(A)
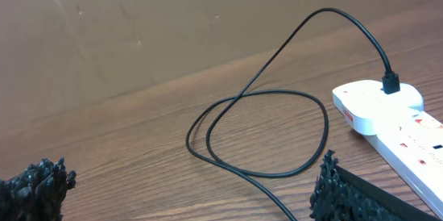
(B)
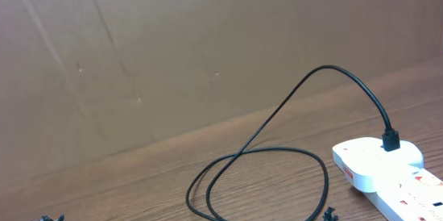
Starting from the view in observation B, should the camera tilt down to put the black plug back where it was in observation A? Yes
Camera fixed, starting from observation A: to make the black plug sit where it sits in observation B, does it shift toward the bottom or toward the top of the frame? Toward the bottom
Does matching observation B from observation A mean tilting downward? No
